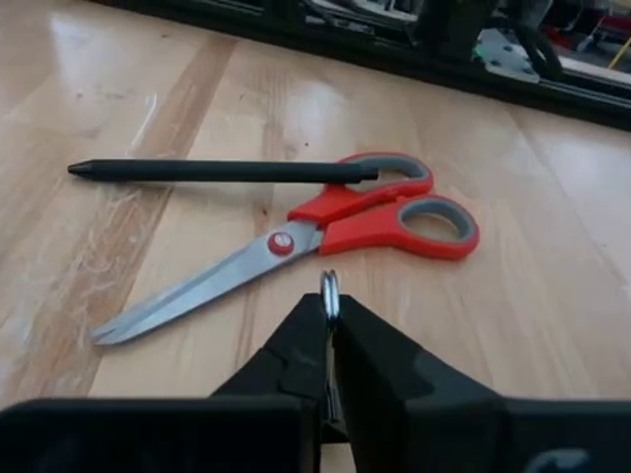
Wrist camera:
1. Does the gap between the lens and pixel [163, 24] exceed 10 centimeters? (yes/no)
yes
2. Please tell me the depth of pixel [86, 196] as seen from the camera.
approximately 17.9 centimeters
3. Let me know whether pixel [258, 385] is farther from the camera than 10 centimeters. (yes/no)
no
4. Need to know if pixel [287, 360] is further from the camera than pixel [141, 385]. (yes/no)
no
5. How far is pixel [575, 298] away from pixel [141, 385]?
approximately 19.9 centimeters
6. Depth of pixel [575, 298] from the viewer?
approximately 21.4 centimeters
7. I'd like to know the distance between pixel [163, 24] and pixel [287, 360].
approximately 34.2 centimeters
